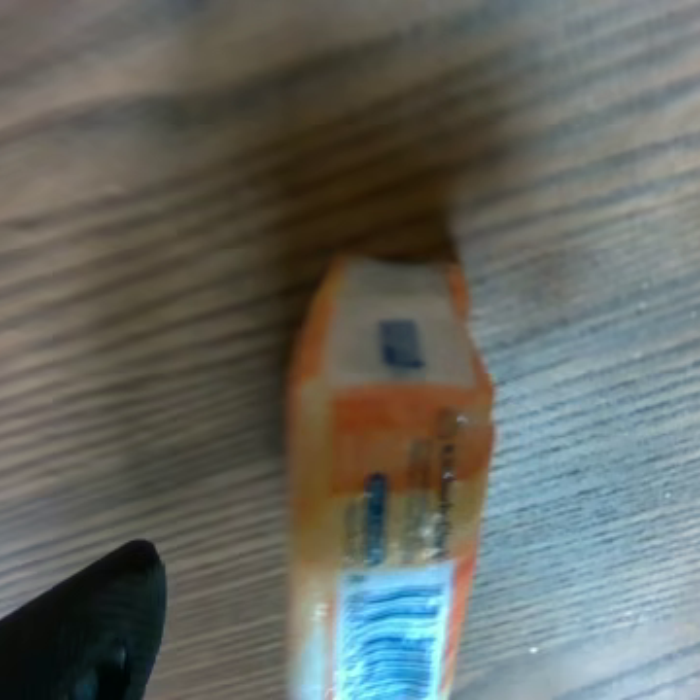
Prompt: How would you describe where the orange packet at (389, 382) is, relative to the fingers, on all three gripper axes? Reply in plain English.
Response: The TCP reaches the orange packet after a tool-frame translation of 0.4 cm left, 3.6 cm up and 0.5 cm back.

